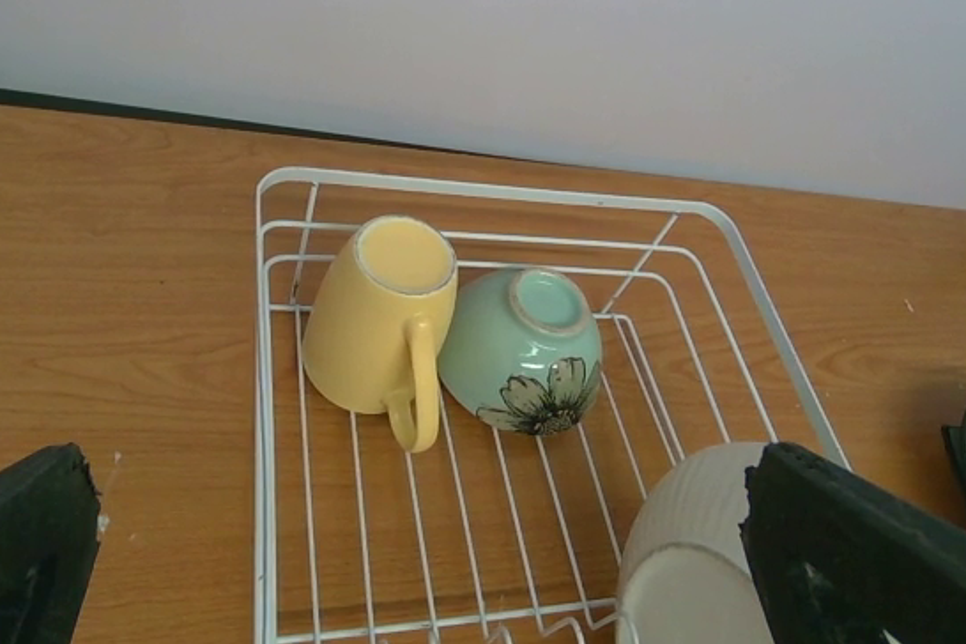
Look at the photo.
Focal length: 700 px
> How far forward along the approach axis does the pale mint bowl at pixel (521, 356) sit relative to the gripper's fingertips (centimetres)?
28.0 cm
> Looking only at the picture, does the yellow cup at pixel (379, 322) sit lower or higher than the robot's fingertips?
higher
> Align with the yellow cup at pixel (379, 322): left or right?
left
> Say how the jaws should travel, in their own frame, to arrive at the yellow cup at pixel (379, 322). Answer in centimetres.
left by 1.8 cm; down by 12.0 cm; forward by 23.6 cm
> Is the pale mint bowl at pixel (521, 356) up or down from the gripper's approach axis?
down
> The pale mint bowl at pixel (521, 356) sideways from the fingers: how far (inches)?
right by 2.5 in
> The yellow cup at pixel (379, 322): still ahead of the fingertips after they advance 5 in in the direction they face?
yes
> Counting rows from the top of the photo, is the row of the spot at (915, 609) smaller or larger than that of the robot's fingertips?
larger
